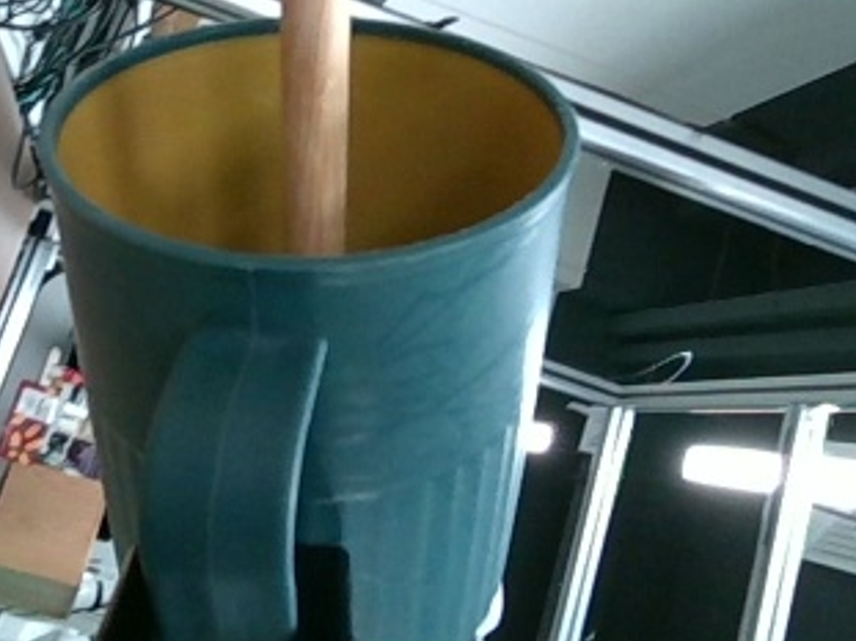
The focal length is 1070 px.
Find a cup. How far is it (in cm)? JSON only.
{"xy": [334, 403], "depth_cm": 13.5}
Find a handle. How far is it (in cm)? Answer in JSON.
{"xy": [243, 389], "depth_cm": 12.6}
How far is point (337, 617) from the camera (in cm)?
13.7
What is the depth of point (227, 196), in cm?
19.3
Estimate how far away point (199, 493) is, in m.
0.119
